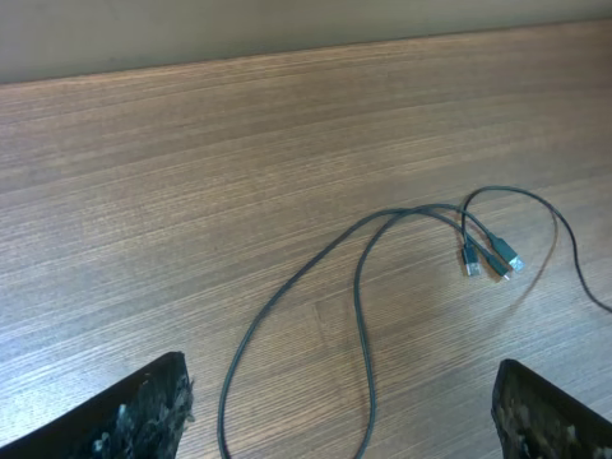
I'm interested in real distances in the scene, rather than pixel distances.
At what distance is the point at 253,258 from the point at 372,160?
0.552ft

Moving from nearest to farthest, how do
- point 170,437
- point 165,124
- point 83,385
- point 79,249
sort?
point 170,437 < point 83,385 < point 79,249 < point 165,124

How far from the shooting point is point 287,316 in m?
0.381

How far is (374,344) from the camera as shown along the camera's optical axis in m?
0.383

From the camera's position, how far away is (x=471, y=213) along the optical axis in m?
0.443

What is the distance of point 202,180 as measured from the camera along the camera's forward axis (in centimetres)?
41.4

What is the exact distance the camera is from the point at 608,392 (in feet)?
1.304

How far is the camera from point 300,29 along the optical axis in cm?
46.7

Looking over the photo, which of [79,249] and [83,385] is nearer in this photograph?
[83,385]

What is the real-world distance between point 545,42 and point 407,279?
1.374 feet

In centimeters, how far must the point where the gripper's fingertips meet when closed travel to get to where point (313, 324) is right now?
29.2

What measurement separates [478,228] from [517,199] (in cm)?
6.8

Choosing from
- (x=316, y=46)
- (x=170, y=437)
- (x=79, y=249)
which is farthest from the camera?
(x=316, y=46)

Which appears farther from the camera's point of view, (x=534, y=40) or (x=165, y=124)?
(x=534, y=40)

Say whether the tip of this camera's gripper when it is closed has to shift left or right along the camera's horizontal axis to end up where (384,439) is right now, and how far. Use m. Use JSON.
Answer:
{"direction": "right", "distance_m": 0.061}

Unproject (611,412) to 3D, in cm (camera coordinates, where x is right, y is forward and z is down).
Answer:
(31.4, 39.1, 18.9)

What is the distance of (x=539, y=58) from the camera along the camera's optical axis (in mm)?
539

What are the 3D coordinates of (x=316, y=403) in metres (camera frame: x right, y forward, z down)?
(0.010, 0.360, 0.152)

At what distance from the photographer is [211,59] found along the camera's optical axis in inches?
18.14

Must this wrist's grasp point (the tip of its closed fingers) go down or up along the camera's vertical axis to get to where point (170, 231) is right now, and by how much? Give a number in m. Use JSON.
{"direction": "up", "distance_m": 0.032}

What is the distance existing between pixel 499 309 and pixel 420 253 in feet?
0.333

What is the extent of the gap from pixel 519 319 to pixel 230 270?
298mm

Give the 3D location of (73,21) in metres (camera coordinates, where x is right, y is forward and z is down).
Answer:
(-0.205, 0.387, -0.185)

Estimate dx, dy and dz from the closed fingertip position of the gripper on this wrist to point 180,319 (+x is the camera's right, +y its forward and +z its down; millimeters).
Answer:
(-116, 275, 44)

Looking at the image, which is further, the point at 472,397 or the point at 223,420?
the point at 472,397

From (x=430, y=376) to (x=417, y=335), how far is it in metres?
0.039

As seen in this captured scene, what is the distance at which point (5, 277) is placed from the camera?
0.363m
